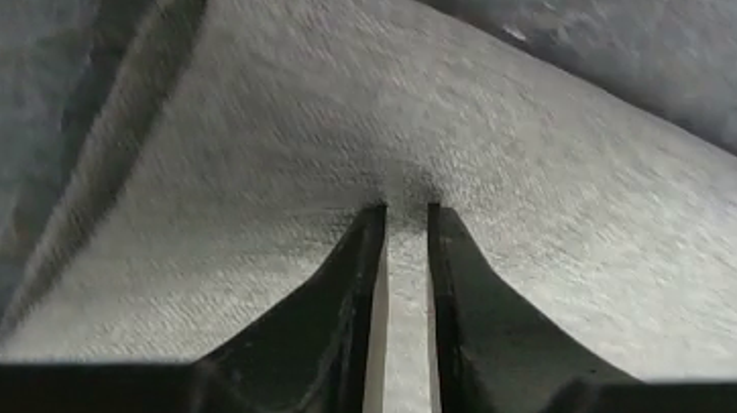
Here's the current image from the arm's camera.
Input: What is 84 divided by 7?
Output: 84 divided by 7 is 12.
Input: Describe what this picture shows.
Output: A close view from above shows two dark gripper fingers over a pale grey piece of cloth with a folded edge, lying on a darker grey surface.
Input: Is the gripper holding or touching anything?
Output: Its fingertips seem to be touching or just above the pale cloth, but nothing is clearly gripped between them.
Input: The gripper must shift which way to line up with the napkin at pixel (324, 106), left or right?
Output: left
